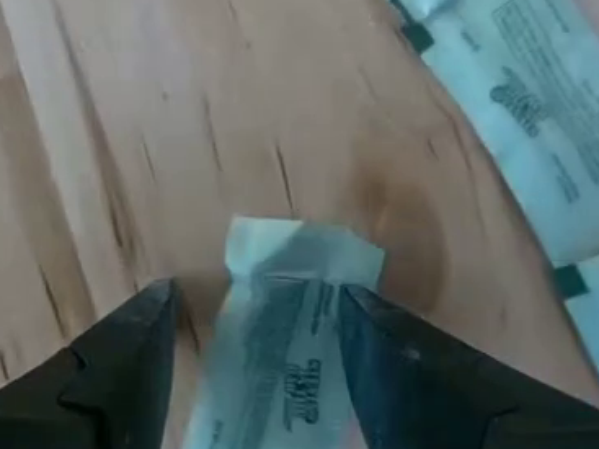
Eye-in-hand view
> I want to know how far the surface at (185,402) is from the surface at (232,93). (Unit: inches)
about 2.4 inches
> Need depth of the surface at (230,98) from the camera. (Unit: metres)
about 0.103 metres
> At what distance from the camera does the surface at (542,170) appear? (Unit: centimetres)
about 11.5 centimetres
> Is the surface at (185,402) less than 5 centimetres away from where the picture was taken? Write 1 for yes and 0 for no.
0
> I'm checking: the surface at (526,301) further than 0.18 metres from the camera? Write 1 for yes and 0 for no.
0
